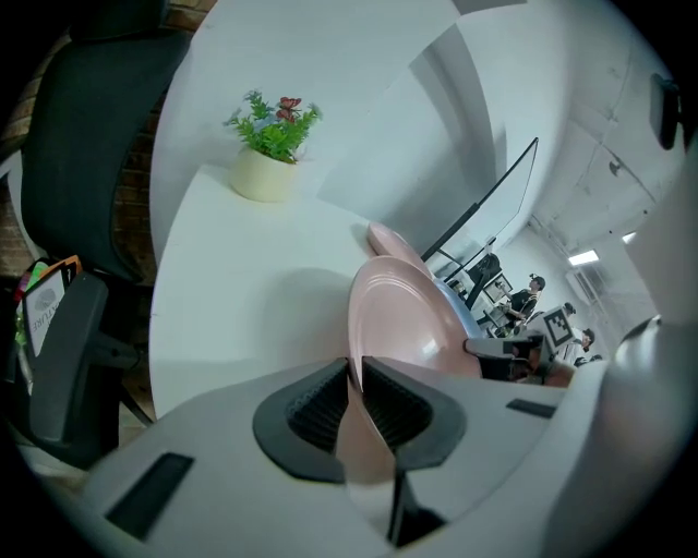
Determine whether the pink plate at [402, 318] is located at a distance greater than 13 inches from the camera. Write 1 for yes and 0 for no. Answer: 0
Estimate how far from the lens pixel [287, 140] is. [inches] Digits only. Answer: 8.3
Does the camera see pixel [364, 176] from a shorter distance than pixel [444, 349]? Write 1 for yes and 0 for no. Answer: 0
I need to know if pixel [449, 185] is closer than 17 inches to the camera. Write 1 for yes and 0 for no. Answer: 0
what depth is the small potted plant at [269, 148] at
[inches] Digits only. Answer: 8.0
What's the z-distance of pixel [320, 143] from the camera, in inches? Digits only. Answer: 12.9
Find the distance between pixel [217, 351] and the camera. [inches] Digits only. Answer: 3.8
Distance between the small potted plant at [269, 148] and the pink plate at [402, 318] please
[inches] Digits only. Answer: 12.4
